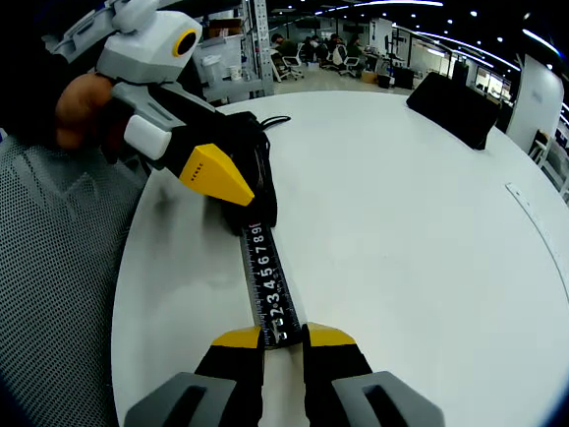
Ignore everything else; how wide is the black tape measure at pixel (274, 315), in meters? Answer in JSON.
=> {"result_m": 0.023}
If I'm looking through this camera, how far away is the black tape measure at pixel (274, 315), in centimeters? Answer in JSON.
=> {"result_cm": 11.6}
